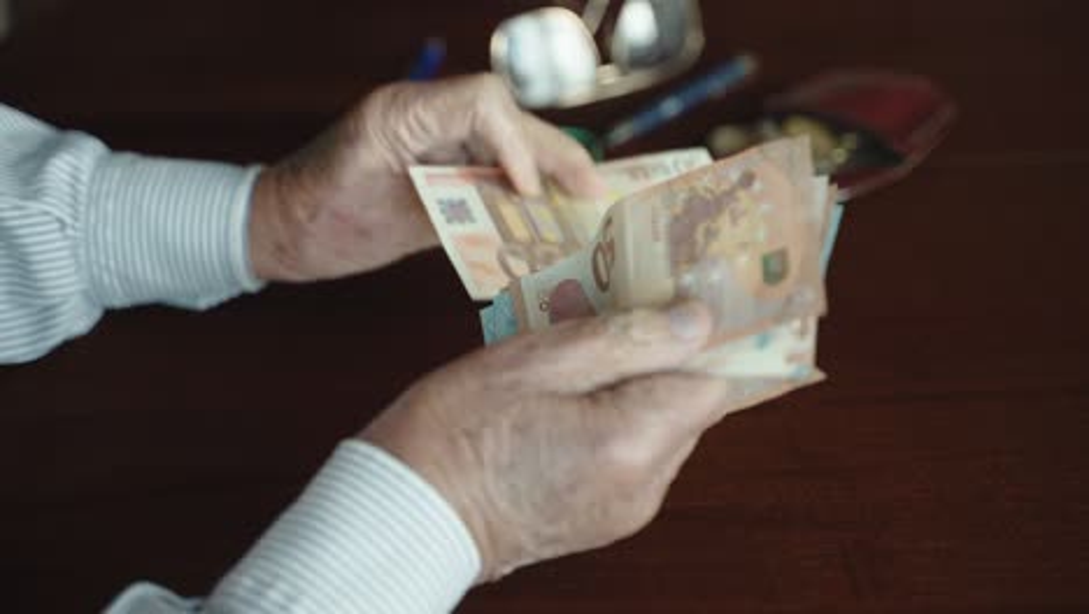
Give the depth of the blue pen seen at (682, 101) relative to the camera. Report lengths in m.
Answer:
around 0.763 m
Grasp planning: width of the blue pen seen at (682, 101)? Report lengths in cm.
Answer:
around 1.1 cm
